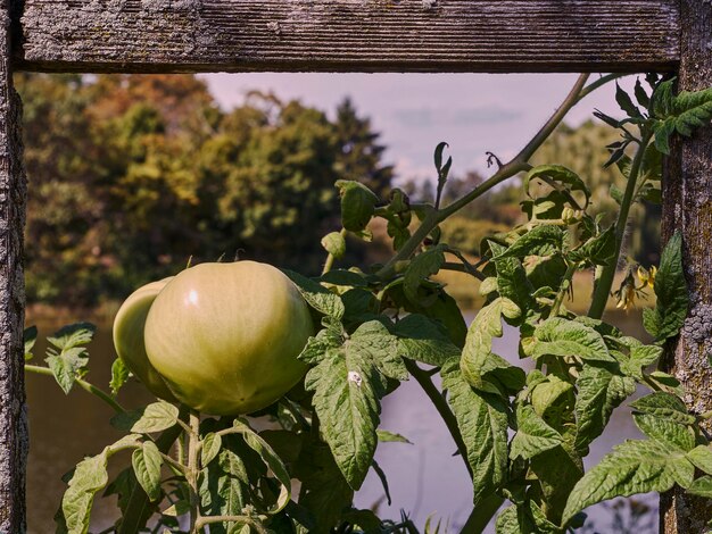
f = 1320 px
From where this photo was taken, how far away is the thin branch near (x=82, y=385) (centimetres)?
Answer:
The camera's distance to the thin branch near (x=82, y=385) comes out to 71.7 cm.
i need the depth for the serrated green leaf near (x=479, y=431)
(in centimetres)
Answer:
Along the camera's viewing axis, the serrated green leaf near (x=479, y=431) is 60.5 cm out.
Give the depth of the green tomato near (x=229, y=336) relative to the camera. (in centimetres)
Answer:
The green tomato near (x=229, y=336) sits 61.1 cm from the camera.
